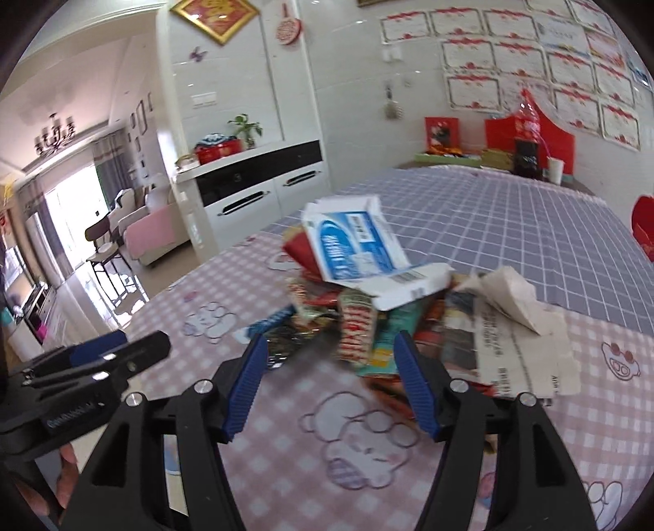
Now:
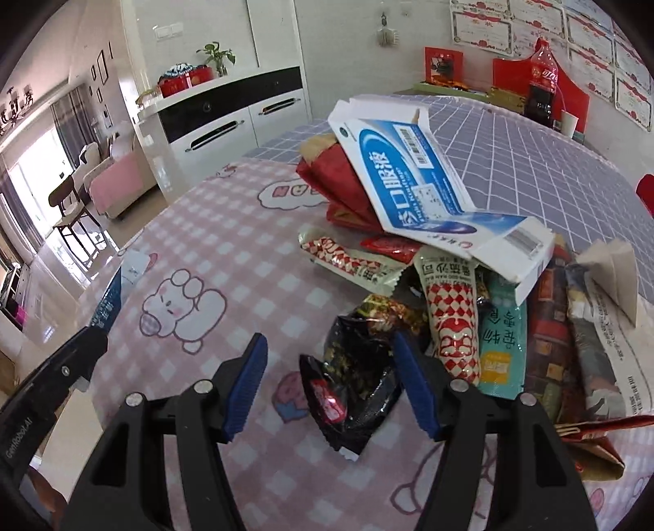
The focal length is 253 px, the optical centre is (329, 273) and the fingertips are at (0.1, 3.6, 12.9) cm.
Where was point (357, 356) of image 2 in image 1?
[292, 349]
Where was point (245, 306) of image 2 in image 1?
[246, 322]
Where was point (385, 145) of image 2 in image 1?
[337, 229]
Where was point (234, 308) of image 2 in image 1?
[240, 322]
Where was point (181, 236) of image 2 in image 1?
[213, 283]
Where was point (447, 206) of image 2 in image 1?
[380, 265]
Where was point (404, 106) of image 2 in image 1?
[359, 198]
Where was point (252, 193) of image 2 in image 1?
[263, 259]
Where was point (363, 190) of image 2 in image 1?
[314, 260]
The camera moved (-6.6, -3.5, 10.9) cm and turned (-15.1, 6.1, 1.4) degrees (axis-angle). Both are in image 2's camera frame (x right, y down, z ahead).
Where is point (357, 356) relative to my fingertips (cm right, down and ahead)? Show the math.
Match in image 1: (292, 349)
Lens distortion: small
Corrected for the turn = (292, 349) rotated by (15.1, -6.1, -1.4) degrees = (267, 282)
Disparity in x = 267 - 357 = -90 px
Pixels from centre = 267 - 329 = -62 px
Depth = (focal length * move right - pixels from centre * move ahead) / disparity = (253 * (-6.6) - (-62) * 10.9) / (-90) = (-1669.8 - (-675.8)) / (-90) = -994 / (-90) = 11.0 cm
Right of the camera ~ 1.3 cm
Down from the camera ~ 3.8 cm
Offset = (right, down, depth) - fingertips = (1.3, 3.8, 11.0) - (0.1, 3.6, 12.9) = (1.2, 0.2, -1.9) cm
Would the fingertips close on that exact spot? yes
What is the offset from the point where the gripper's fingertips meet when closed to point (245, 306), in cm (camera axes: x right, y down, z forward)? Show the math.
Match in image 1: (246, 322)
Lens distortion: small
Corrected for the turn = (246, 322) rotated by (15.1, -6.1, -1.4) degrees = (217, 258)
Disparity in y = 258 - 306 = -48 px
Pixels from centre = 258 - 273 = -15 px
Depth = (focal length * move down - pixels from centre * move ahead) / disparity = (253 * (-3.5) - (-15) * 10.9) / (-48) = (-885.5 - (-163.5)) / (-48) = -722 / (-48) = 15.0 cm
Right of the camera ~ -5.2 cm
Down from the camera ~ 2.1 cm
Offset = (right, down, depth) - fingertips = (-5.2, 2.1, 15.0) - (0.1, 3.6, 12.9) = (-5.3, -1.5, 2.1) cm
Would the fingertips close on that exact spot? no
